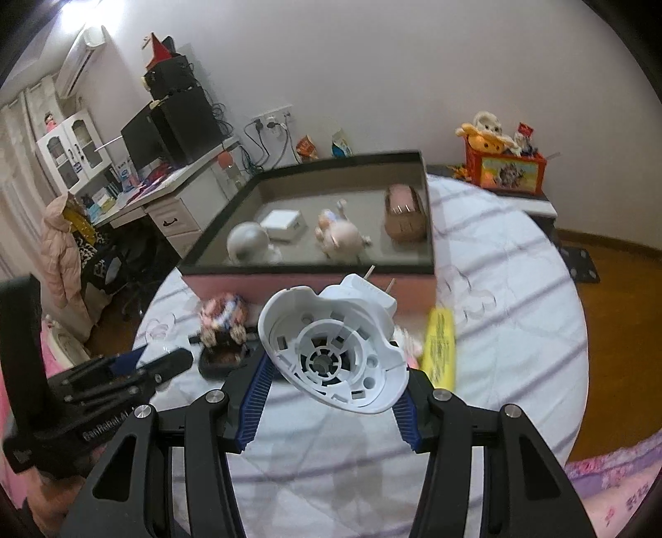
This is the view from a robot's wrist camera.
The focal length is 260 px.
which farther the yellow highlighter at 440,348 vs the white plastic shell at 333,350 = The yellow highlighter
the point at 162,128 distance from viewpoint = 852 mm
the point at 183,343 vs the point at 226,370 depth delta = 49 mm
